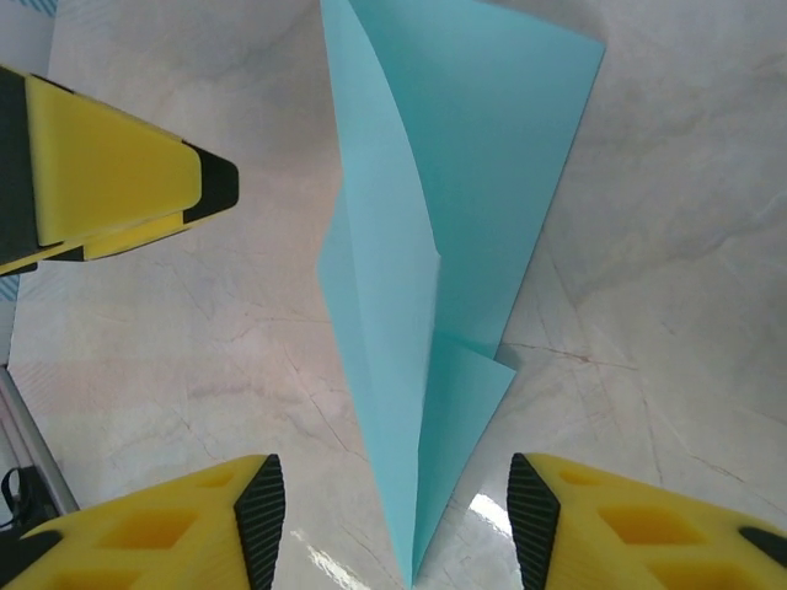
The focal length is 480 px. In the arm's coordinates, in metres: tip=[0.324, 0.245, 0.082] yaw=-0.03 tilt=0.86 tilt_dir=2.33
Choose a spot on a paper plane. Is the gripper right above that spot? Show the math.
Paper plane: pixel (492, 148)
Going straight down, the gripper lands at: (541, 430)
Error right in the picture ≈ -0.011 m
Error up in the picture ≈ 0.092 m
Picture right, in the arm's axes = (cos(yaw), sin(yaw)) = (cos(-0.03), sin(-0.03)) = (1.000, -0.030)
Picture up, in the arm's axes = (-sin(yaw), cos(yaw)) = (0.030, 1.000)
Move = error right · picture right + error up · picture up = -0.011 · (1.000, -0.030) + 0.092 · (0.030, 1.000) = (-0.008, 0.092) m
New position = tip + move = (0.324, 0.245) + (-0.008, 0.092) = (0.316, 0.337) m
Length of the move = √((-0.008)² + 0.092²) = 0.092 m
Lined up (within 0.02 m)? 0.092 ≥ 0.02, so no
